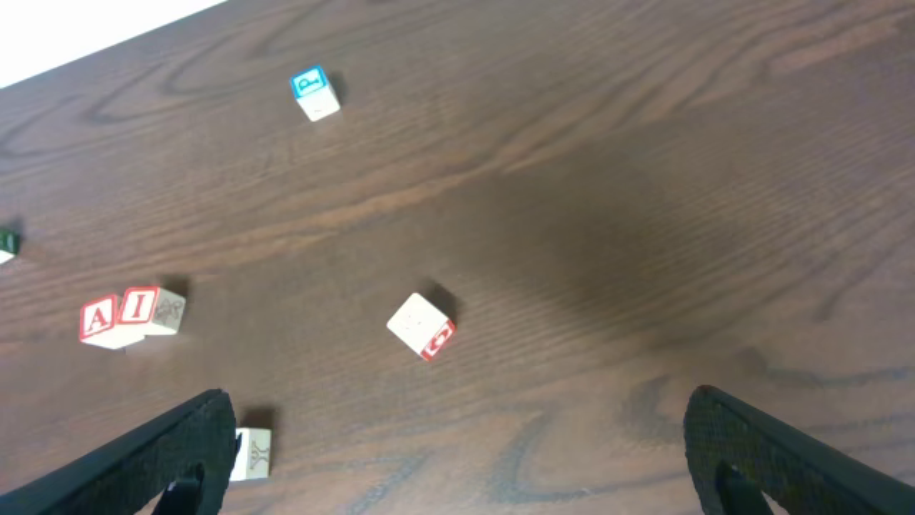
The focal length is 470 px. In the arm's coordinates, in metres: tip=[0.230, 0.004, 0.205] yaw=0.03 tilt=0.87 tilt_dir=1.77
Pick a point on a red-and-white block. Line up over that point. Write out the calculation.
Red-and-white block: pixel (421, 324)
Where the gripper would land: (524, 453)
Offset right in the image ≈ -0.061 m
Offset up in the image ≈ 0.077 m
Image right, in the arm's axes = (cos(yaw), sin(yaw)) = (cos(0.03), sin(0.03)) = (1.000, 0.030)
Image up, in the arm's axes = (-sin(yaw), cos(yaw)) = (-0.030, 1.000)
Move = offset right · image right + offset up · image up = -0.061 · (1.000, 0.030) + 0.077 · (-0.030, 1.000) = (-0.063, 0.075) m
Target = tip + move = (0.230, 0.004) + (-0.063, 0.075) = (0.167, 0.079) m
Distance to move = √((-0.063)² + 0.075²) = 0.098 m
Lined up to begin with (within 0.02 m)? 0.098 ≥ 0.02, so no
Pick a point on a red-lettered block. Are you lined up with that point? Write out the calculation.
Red-lettered block: pixel (103, 334)
Where the gripper would land: (524, 453)
Offset right in the image ≈ -0.308 m
Offset up in the image ≈ 0.079 m
Image right, in the arm's axes = (cos(yaw), sin(yaw)) = (cos(0.03), sin(0.03)) = (1.000, 0.030)
Image up, in the arm's axes = (-sin(yaw), cos(yaw)) = (-0.030, 1.000)
Move = offset right · image right + offset up · image up = -0.308 · (1.000, 0.030) + 0.079 · (-0.030, 1.000) = (-0.310, 0.070) m
Target = tip + move = (0.230, 0.004) + (-0.310, 0.070) = (-0.080, 0.074) m
Distance to move = √((-0.310)² + 0.070²) = 0.318 m
Lined up (within 0.02 m)? 0.318 ≥ 0.02, so no
